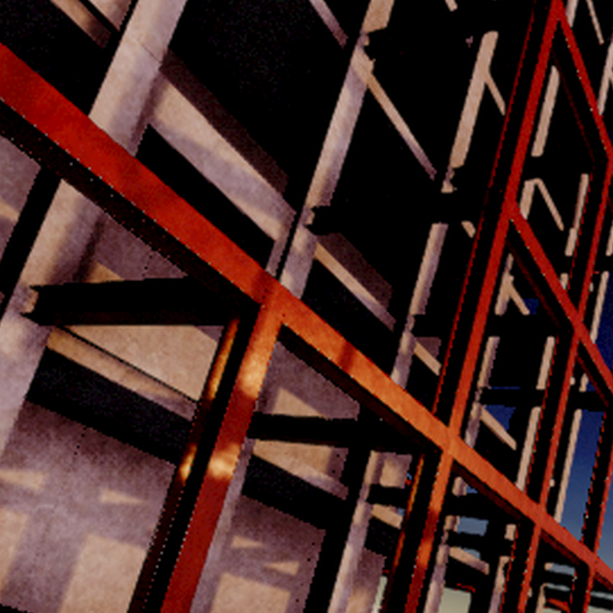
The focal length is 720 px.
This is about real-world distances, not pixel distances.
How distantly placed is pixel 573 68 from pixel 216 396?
10.6 metres

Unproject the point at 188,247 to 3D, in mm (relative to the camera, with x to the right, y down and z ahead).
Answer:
(-922, -422, 6423)

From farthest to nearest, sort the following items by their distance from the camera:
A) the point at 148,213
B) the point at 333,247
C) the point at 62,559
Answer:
the point at 333,247
the point at 62,559
the point at 148,213

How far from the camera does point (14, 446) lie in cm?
1376

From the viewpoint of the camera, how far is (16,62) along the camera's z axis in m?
5.43

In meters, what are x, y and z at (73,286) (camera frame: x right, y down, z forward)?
(-2.62, -0.13, 9.12)

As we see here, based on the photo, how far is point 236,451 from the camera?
6.69 m

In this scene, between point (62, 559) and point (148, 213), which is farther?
point (62, 559)

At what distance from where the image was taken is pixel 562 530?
13.4 meters

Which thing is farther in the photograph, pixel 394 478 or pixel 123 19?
pixel 394 478

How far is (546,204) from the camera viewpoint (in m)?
23.9

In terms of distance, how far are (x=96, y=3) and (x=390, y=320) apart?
8.20 m

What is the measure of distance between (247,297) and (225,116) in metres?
11.7

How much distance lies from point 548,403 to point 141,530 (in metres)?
9.00

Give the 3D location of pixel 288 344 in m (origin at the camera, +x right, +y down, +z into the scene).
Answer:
(-0.16, 0.45, 7.86)

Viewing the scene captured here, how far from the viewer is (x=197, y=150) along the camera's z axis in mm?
12113

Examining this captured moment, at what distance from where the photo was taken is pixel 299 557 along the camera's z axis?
768 inches

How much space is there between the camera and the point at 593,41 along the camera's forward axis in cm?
2796

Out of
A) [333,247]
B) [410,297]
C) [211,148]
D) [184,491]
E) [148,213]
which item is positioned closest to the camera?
[148,213]

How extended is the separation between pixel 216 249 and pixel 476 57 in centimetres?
1474

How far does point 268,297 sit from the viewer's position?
7.13 metres

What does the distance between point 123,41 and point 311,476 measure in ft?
25.4

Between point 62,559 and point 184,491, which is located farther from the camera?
point 62,559
